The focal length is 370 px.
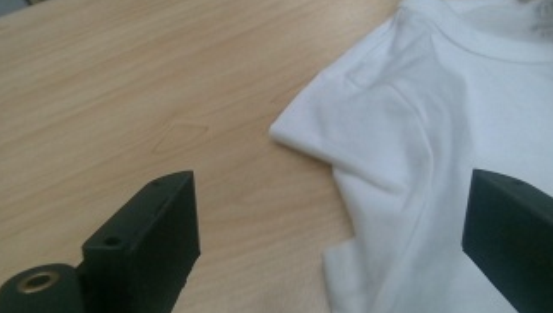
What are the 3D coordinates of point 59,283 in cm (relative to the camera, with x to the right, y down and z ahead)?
(-3.6, 2.1, 6.2)

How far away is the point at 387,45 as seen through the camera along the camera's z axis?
0.723ft

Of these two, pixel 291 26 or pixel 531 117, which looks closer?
pixel 531 117

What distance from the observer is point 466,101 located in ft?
0.62

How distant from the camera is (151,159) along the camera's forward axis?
198 mm

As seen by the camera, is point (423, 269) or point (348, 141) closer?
point (423, 269)

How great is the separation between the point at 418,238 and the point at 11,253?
0.19m

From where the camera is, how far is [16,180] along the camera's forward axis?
0.20 metres

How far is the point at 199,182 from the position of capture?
0.19 m

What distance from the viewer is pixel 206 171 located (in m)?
0.19

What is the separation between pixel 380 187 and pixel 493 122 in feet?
0.23

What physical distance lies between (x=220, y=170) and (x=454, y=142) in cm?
11.7

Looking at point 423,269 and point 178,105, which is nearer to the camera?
point 423,269

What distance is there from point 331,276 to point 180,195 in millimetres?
89

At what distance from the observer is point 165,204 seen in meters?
0.08

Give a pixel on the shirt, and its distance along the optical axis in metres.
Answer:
(478, 137), 0.178 metres

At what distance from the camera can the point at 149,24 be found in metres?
0.26

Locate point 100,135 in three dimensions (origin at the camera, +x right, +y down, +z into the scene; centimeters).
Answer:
(-9.9, -1.1, 21.3)
